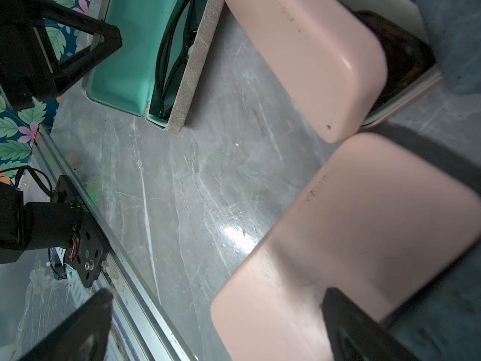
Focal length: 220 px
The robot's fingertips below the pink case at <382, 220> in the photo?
yes
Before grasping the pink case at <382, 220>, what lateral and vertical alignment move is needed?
87 millimeters right, then 20 millimeters up
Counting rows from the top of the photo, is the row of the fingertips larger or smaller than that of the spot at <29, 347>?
smaller
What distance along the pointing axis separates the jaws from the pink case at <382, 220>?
approximately 28 millimeters
